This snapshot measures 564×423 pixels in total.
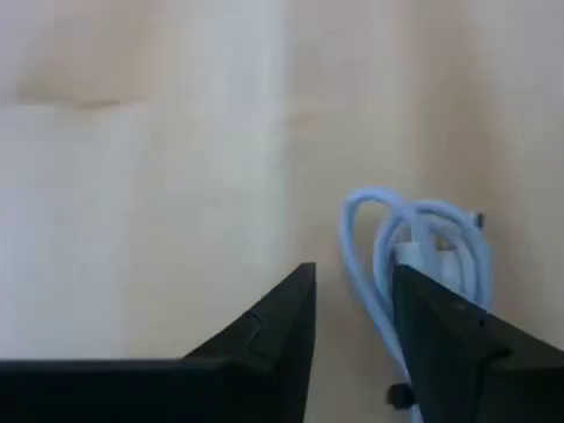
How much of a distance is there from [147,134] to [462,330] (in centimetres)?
9.4

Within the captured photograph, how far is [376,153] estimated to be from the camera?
109mm

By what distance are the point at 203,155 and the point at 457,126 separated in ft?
0.247

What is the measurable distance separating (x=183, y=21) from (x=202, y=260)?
0.239 ft

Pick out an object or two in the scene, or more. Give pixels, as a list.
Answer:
- small coiled white USB cable (429, 252)

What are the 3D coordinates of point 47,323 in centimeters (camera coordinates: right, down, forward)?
(-5.8, 2.8, 10.1)

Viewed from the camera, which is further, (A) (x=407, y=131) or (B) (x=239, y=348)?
(A) (x=407, y=131)

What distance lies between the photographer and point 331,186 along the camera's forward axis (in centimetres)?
10.7

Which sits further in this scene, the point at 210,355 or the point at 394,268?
the point at 394,268

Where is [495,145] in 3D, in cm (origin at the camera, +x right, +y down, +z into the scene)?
(6.4, -2.0, 10.9)

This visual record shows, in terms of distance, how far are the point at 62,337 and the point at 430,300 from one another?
9.0 centimetres

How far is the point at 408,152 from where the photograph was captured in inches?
4.28

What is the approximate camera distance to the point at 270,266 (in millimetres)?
103

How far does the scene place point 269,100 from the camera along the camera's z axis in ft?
0.370

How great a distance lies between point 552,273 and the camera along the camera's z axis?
0.329 ft

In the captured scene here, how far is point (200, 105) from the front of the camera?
0.370 ft

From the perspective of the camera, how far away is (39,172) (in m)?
0.109
